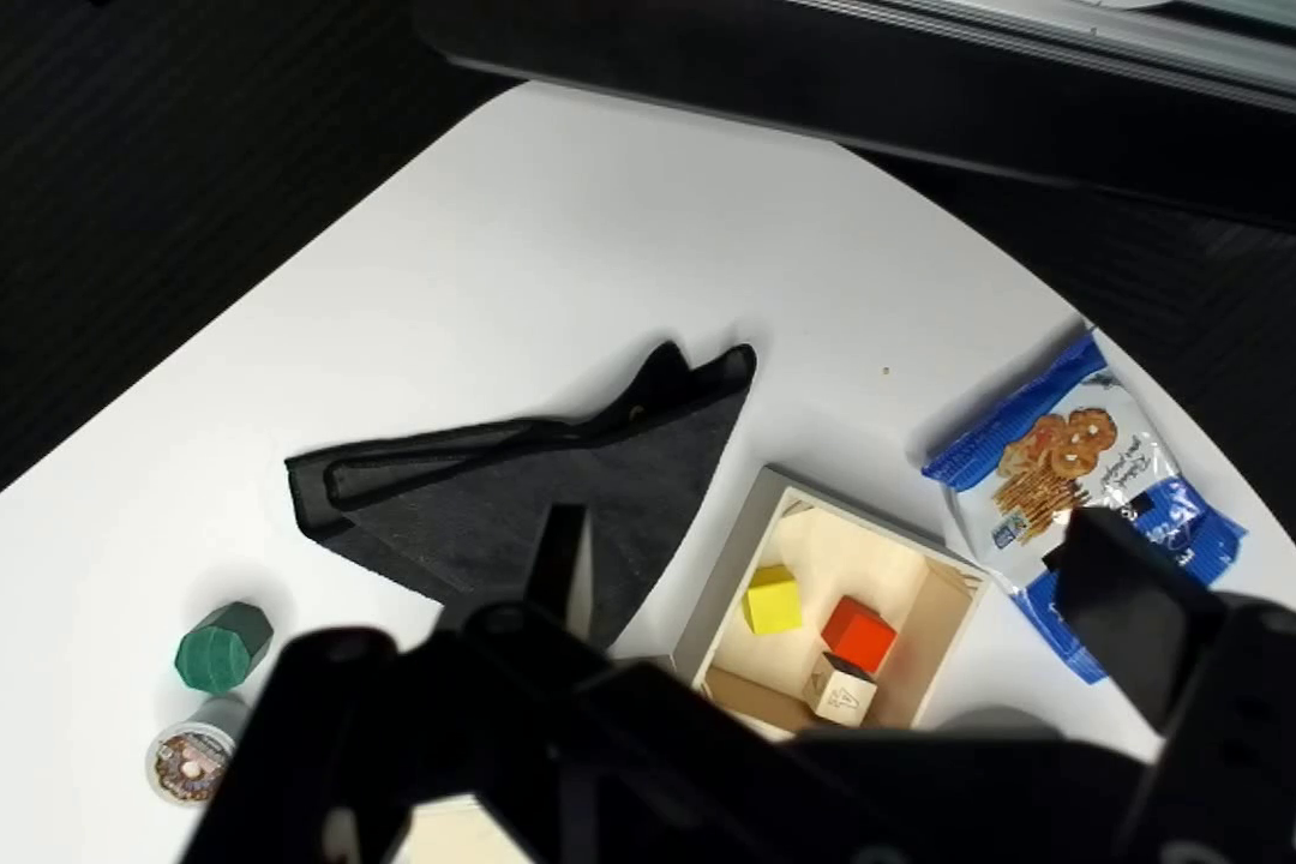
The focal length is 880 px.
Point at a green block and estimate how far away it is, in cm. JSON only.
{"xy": [223, 646], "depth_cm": 47.9}
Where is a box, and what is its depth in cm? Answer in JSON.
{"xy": [858, 556], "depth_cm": 54.6}
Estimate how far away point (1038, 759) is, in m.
0.09
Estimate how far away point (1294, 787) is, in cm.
8.1
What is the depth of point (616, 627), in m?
0.52
